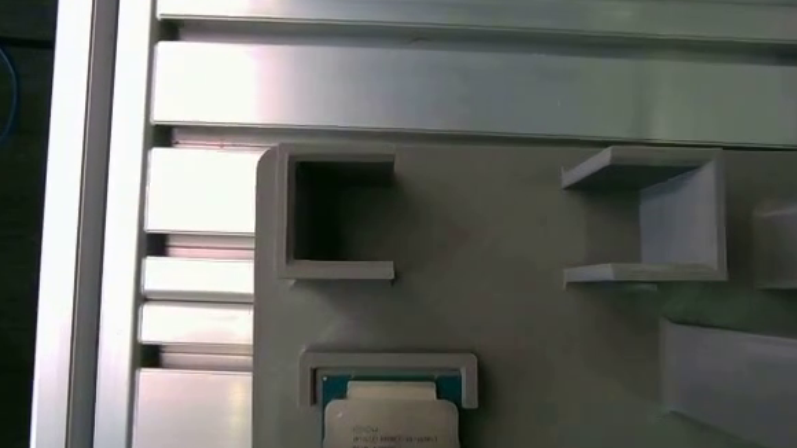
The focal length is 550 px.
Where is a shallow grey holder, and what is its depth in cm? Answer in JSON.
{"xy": [676, 183], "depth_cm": 16.7}
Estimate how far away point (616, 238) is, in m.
0.190
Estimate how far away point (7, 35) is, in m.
1.061
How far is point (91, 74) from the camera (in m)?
0.196
